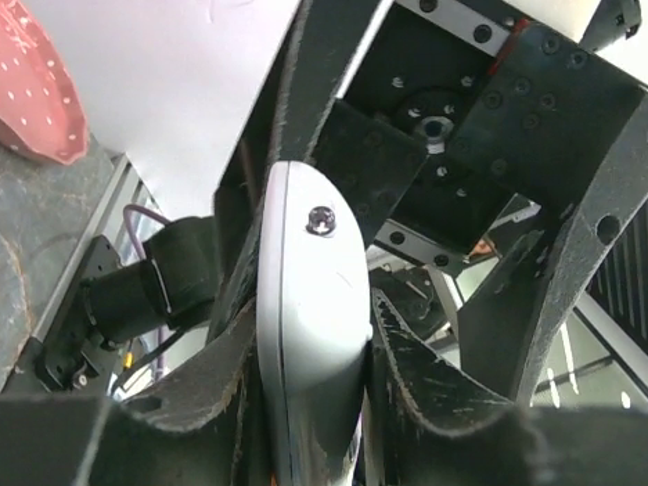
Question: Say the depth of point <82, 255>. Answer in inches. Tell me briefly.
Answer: It's about 20.5 inches away.

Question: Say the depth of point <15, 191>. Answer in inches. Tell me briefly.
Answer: It's about 17.9 inches away.

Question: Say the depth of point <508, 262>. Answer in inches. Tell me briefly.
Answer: It's about 7.2 inches away.

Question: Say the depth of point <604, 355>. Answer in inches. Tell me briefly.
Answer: It's about 163.3 inches away.

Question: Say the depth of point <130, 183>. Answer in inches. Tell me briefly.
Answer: It's about 28.2 inches away.

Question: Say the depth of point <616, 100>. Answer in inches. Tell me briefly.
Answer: It's about 6.6 inches away.

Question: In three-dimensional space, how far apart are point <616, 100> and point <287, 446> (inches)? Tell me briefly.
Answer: approx 5.7 inches

